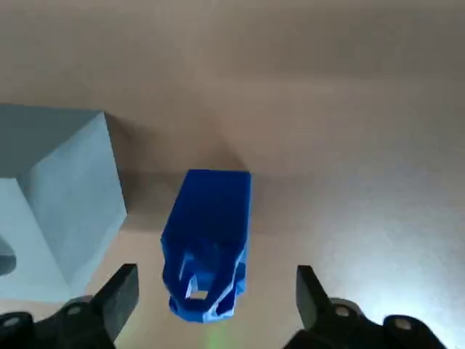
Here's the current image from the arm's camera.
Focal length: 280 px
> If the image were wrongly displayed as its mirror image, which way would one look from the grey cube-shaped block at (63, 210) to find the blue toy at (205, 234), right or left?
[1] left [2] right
[1] left
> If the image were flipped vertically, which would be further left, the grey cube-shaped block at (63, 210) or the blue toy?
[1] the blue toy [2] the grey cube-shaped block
[2] the grey cube-shaped block
